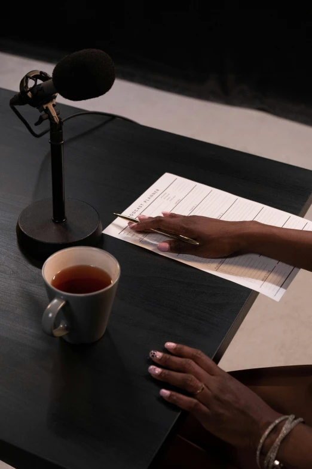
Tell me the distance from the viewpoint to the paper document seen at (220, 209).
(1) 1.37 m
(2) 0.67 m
(1) 1.37 m
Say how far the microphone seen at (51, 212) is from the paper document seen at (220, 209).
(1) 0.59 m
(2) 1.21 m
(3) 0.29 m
(3) 0.29 m
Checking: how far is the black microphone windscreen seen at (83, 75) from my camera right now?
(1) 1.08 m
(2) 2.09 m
(1) 1.08 m
